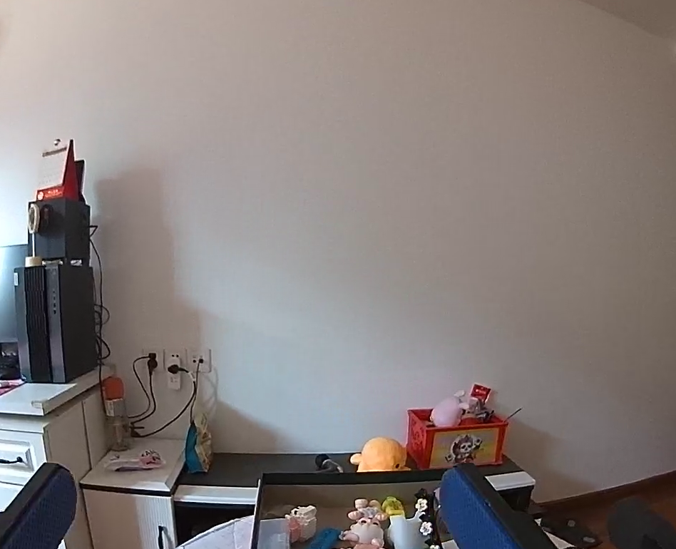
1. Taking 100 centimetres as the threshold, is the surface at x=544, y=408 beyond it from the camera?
yes
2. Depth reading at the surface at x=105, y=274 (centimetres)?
143
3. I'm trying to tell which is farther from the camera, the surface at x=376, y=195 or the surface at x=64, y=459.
surface at x=376, y=195
